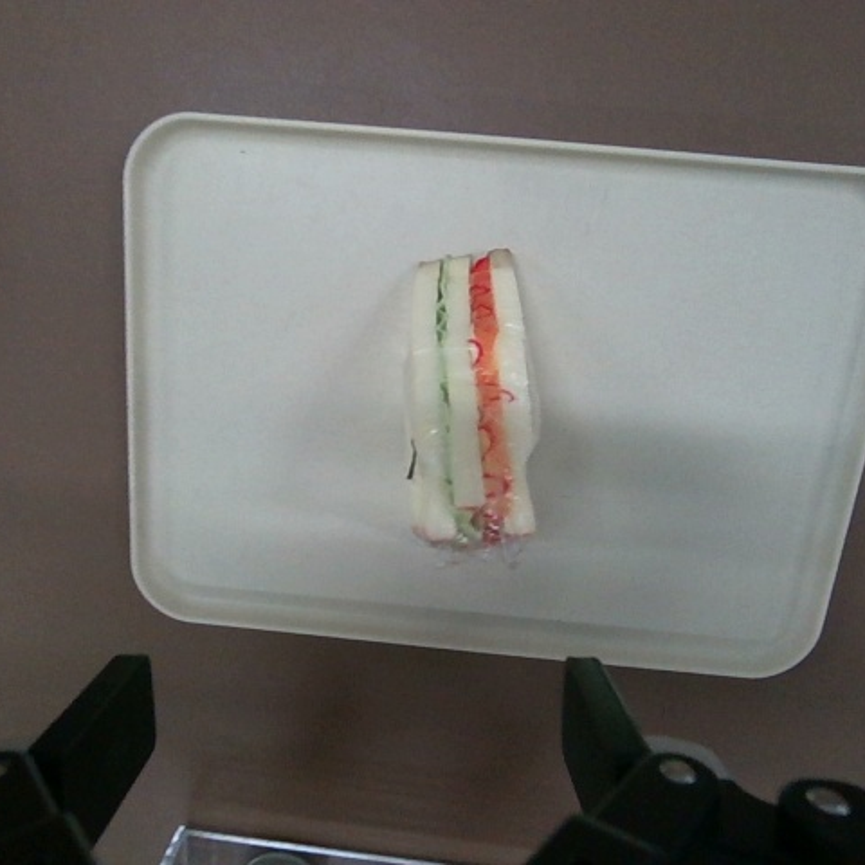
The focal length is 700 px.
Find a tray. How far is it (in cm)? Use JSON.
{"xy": [712, 298], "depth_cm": 34.1}
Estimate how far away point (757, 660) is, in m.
0.387
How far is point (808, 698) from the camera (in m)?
0.393
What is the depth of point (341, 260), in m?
0.347
